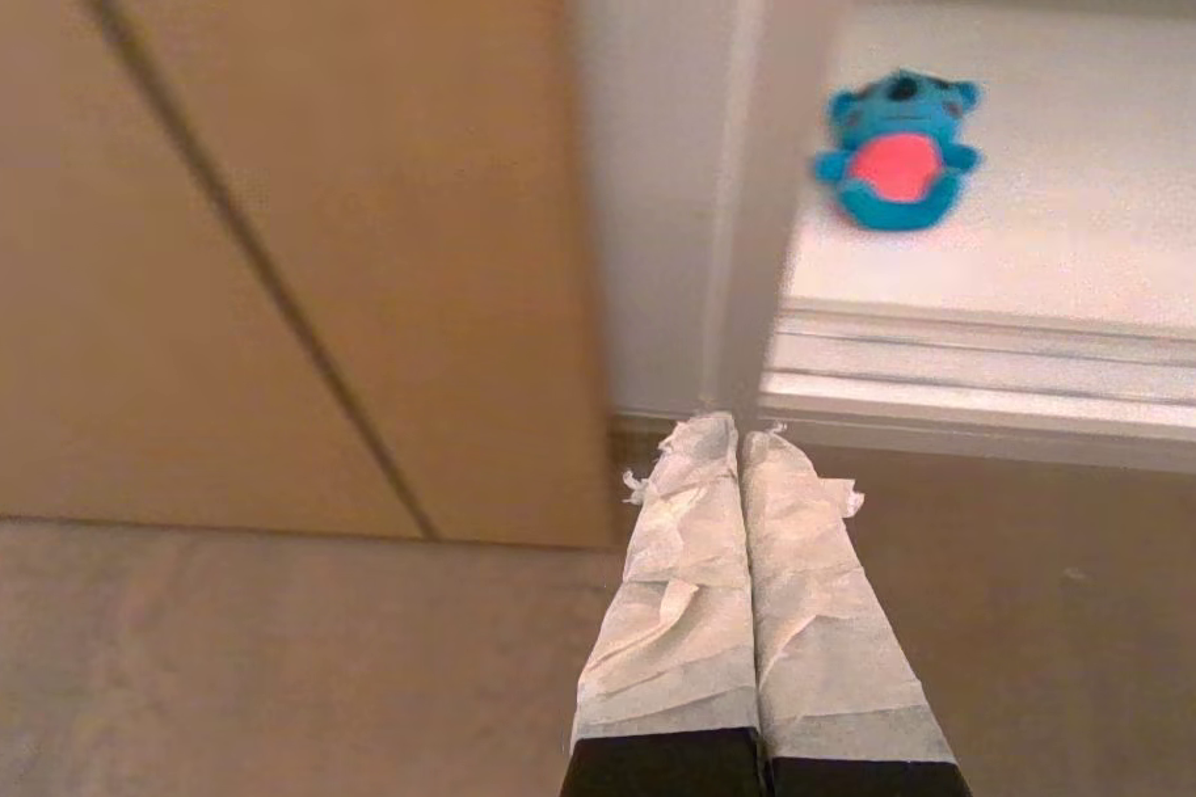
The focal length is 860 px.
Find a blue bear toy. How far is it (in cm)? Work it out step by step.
Location: (901, 161)
Opposite edges: (883, 229), (914, 72)
Apparent size = √((914 - 883)² + (229 - 72)²) = 160 px
Actual size ≈ 15.1 cm
Distance from the camera = focal length · actual size / apparent size = 860 · 15.1 / 160 = 81.2 cm
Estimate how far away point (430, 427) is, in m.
0.548
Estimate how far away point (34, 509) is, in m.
0.714
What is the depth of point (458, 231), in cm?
38.1
